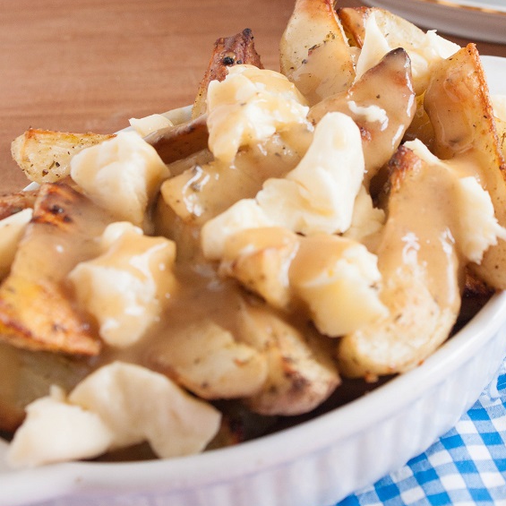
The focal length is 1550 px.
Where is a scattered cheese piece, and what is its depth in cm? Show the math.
Pixel: (147, 409)
Opposite edges: (81, 382), (213, 436)
Size in the image = √((213 − 81)² + (436 − 382)²) = 143 px
True size ≈ 3.6 cm
Depth = focal length × true size ÷ size in the image = 1550 × 3.6 ÷ 143 = 39.0 cm
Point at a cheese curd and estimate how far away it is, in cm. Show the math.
Pixel: (302, 191)
Opposite edges: (205, 255), (361, 150)
Size in the image = √((361 − 205)² + (255 − 150)²) = 188 px
True size ≈ 5.1 cm
Depth = focal length × true size ÷ size in the image = 1550 × 5.1 ÷ 188 = 42.0 cm
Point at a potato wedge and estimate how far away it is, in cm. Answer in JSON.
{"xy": [488, 160], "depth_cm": 45.1}
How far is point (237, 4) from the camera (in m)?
0.773
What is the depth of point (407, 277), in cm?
41.4
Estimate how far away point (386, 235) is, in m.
0.422
